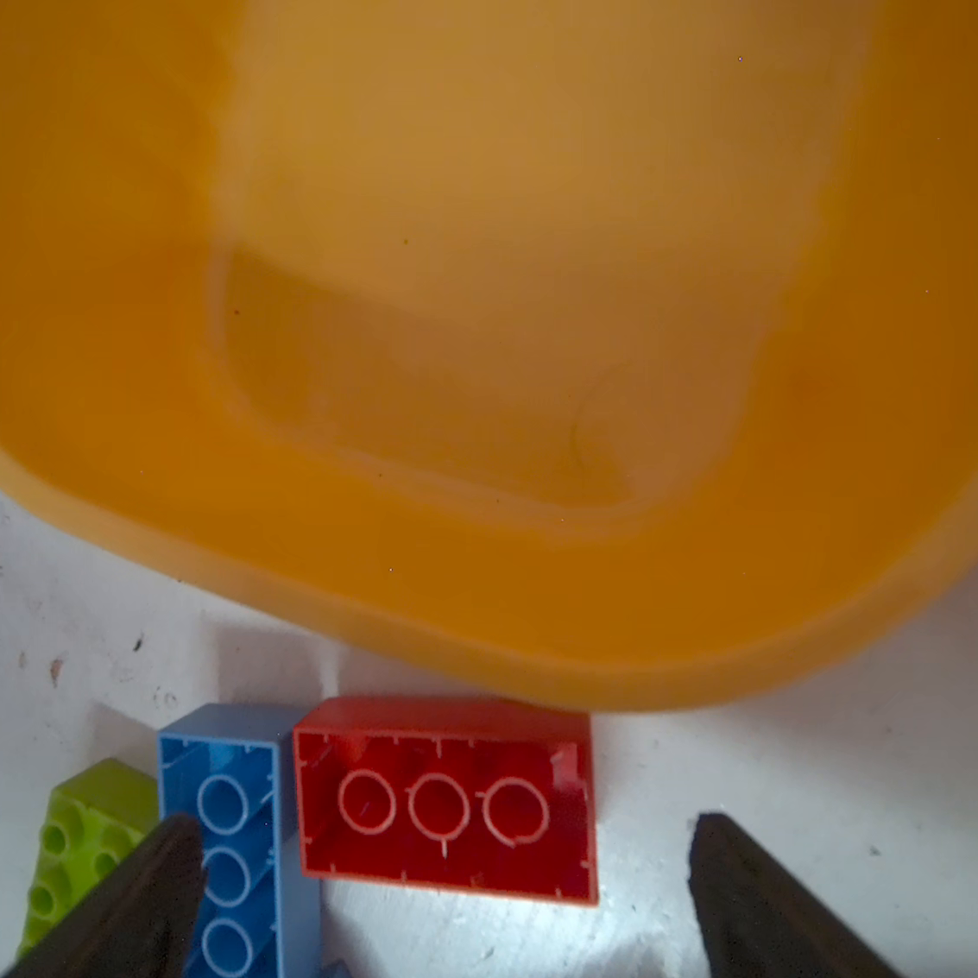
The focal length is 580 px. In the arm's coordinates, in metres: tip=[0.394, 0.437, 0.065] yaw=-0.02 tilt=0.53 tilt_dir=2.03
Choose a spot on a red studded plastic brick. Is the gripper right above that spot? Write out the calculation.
Red studded plastic brick: at (445, 789)
Spot straight below the gripper: (470, 767)
Offset right in the image ≈ -0.007 m
Offset up in the image ≈ -0.006 m
Image right, in the arm's axes = (cos(yaw), sin(yaw)) = (cos(-0.02), sin(-0.02)) = (1.000, -0.020)
Image up, in the arm's axes = (-sin(yaw), cos(yaw)) = (0.020, 1.000)
Move = offset right * image right + offset up * image up = -0.007 * (1.000, -0.020) + (-0.006) * (0.020, 1.000) = (-0.007, -0.006) m
Target = tip + move = (0.394, 0.437) + (-0.007, -0.006) = (0.387, 0.431) m
Length of the move = sqrt((-0.007)^2 + (-0.006)^2) = 0.009 m
Lined up (within 0.02 m)? 0.009 < 0.02, so yes
